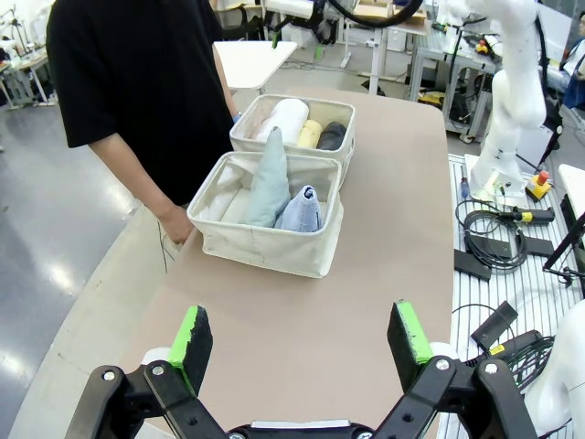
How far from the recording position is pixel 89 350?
142.1cm

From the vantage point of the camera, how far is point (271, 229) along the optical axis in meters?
0.580

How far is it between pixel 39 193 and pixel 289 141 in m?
2.689

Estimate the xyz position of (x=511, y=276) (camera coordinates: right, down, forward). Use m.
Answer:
(0.625, 0.151, 0.785)

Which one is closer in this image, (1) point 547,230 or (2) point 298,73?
(1) point 547,230

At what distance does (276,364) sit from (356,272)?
24.9cm

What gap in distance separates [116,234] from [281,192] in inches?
66.12

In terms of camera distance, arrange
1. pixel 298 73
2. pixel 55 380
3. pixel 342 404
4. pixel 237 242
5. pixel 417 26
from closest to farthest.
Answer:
pixel 342 404, pixel 237 242, pixel 55 380, pixel 417 26, pixel 298 73

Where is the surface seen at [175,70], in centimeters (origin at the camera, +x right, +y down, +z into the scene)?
(-26.1, -34.4, 66.2)

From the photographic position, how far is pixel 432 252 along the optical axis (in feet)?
2.254

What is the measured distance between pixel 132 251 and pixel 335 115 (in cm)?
153.6

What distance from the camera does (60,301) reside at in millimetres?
1621

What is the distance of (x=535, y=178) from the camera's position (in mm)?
972

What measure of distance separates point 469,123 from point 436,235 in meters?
2.285

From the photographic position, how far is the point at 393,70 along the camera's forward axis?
141.25 inches

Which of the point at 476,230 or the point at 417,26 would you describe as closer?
the point at 476,230

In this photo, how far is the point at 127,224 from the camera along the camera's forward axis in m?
2.012

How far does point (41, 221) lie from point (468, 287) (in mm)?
2765

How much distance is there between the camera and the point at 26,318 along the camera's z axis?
1.533m

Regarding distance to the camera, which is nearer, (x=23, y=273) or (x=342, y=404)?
(x=342, y=404)

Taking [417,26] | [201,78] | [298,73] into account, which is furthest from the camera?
[298,73]

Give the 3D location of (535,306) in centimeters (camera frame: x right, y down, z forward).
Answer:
(67.5, 23.0, 71.7)

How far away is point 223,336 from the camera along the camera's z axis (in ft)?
1.931
